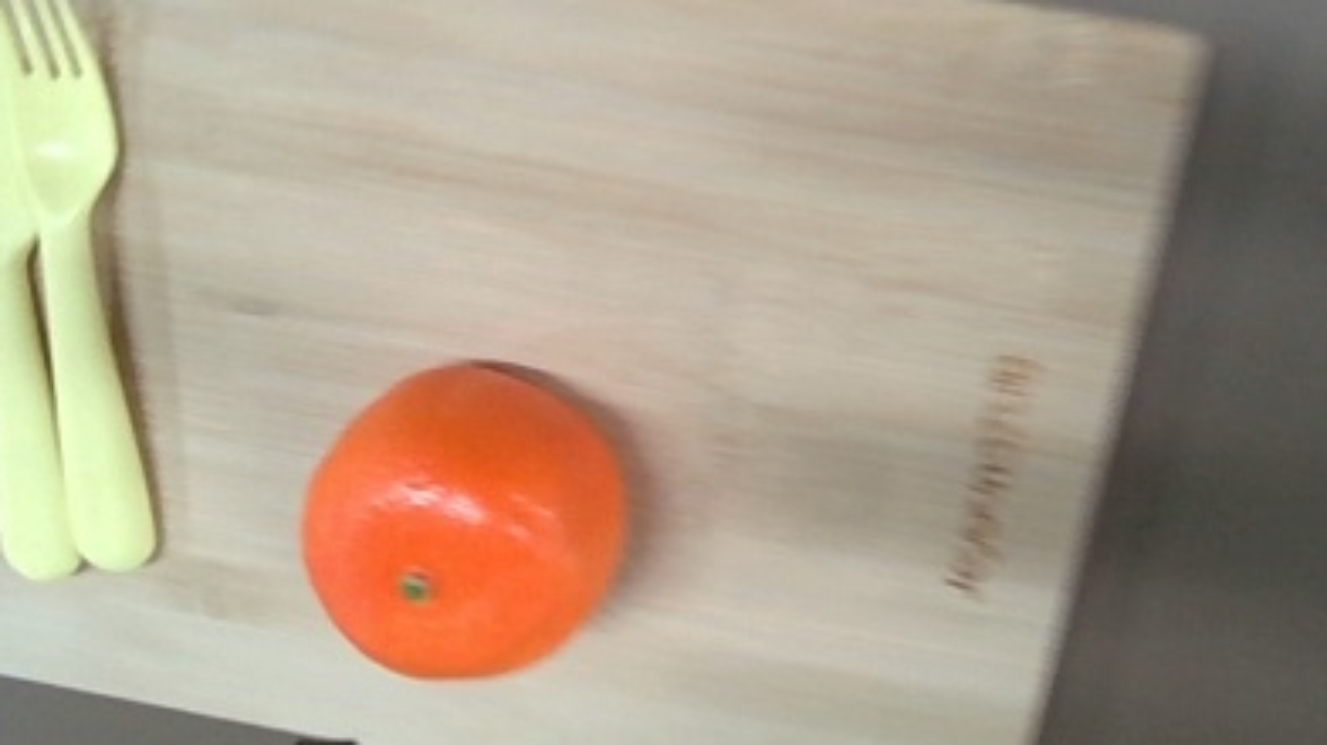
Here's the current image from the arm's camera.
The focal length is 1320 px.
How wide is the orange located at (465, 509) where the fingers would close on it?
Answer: about 3.0 inches
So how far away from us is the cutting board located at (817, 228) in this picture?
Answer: about 12.8 inches
